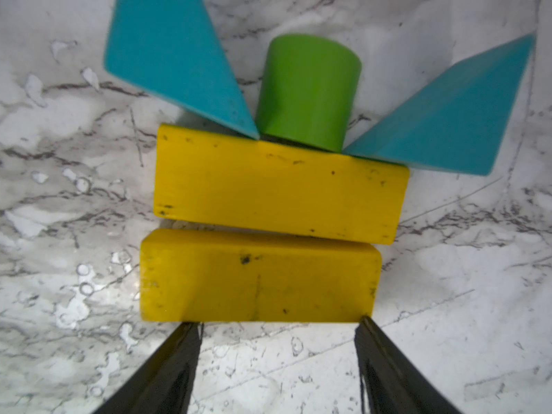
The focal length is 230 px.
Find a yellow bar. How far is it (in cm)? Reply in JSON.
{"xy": [227, 180], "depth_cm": 7.8}
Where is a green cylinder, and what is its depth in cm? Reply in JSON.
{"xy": [312, 66], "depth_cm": 7.4}
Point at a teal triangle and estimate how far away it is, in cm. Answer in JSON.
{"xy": [443, 132], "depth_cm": 7.0}
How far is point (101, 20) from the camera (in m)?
0.08
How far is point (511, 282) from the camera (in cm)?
12.2
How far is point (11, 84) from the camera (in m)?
0.08
